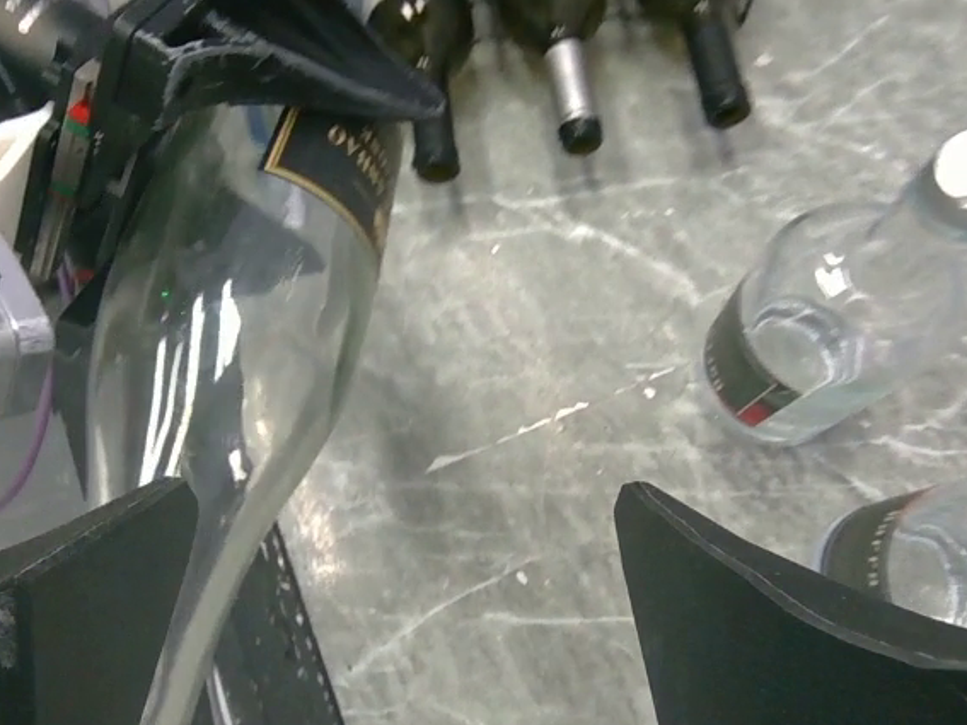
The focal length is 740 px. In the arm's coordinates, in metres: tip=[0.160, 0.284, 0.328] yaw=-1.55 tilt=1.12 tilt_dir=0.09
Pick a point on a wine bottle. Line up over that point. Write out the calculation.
Wine bottle: at (422, 29)
Going straight down, the gripper lands at: (495, 561)
Offset right in the picture ≈ -0.038 m
Offset up in the picture ≈ 0.340 m
Picture right, in the arm's axes = (cos(yaw), sin(yaw)) = (cos(-1.55), sin(-1.55)) = (0.021, -1.000)
Picture up, in the arm's axes = (-sin(yaw), cos(yaw)) = (1.000, 0.021)
Move = offset right × picture right + offset up × picture up = -0.038 × (0.021, -1.000) + 0.340 × (1.000, 0.021) = (0.339, 0.045) m
Goal = tip + move = (0.160, 0.284) + (0.339, 0.045) = (0.499, 0.329) m
Distance to move = √(0.339² + 0.045²) = 0.342 m
Lined up before the move (within 0.02 m)? 0.342 ≥ 0.02, so no
